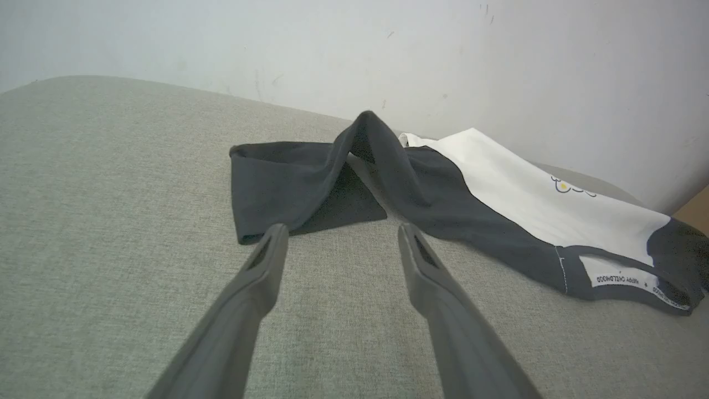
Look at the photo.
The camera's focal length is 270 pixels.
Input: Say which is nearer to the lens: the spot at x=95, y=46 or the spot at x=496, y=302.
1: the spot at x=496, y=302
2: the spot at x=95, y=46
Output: 1
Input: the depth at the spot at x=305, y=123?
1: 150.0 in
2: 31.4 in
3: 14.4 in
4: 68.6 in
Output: 3
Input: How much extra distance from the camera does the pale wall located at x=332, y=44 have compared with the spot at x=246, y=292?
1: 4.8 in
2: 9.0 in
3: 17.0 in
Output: 3
